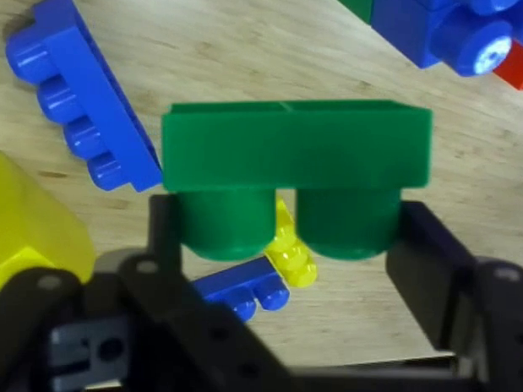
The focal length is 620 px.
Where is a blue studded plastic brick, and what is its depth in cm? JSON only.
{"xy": [51, 52], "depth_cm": 28.6}
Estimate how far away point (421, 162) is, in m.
0.137
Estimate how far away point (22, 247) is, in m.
0.303
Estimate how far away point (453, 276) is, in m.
0.131
